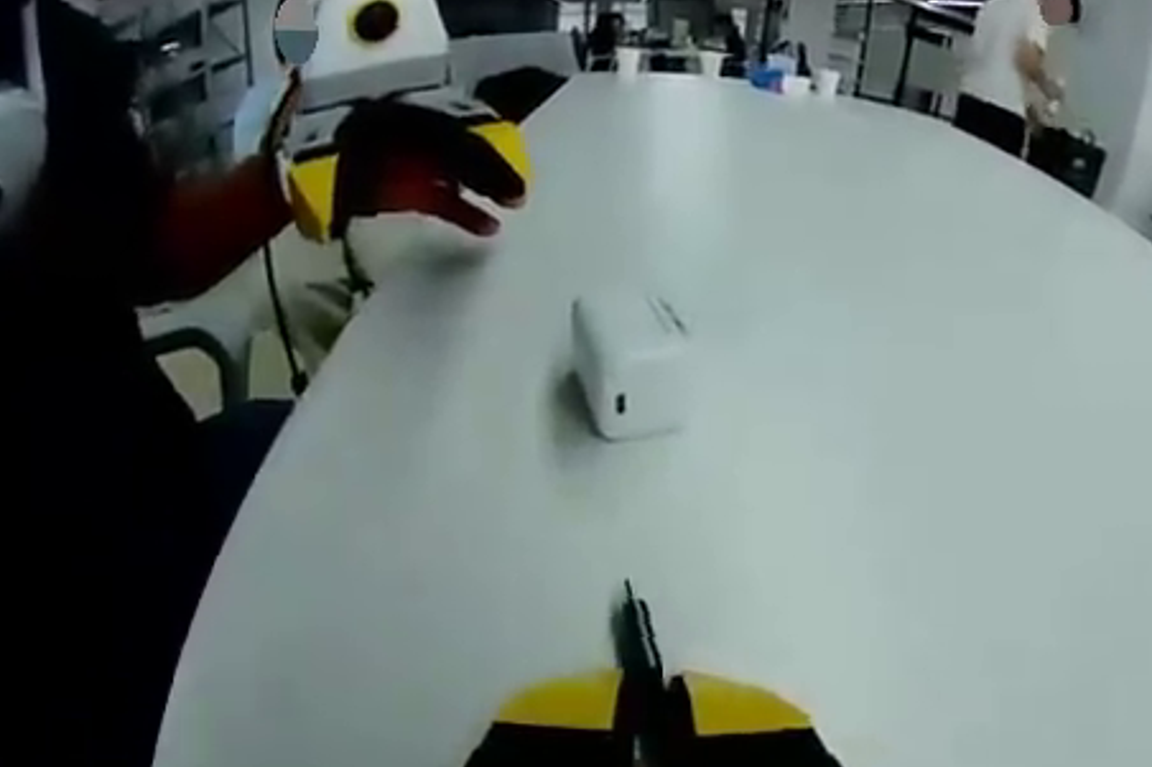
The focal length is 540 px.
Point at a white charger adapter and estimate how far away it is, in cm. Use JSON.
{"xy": [630, 337], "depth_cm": 17.1}
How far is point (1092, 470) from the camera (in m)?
0.188
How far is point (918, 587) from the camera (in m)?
0.148
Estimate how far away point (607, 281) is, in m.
0.279
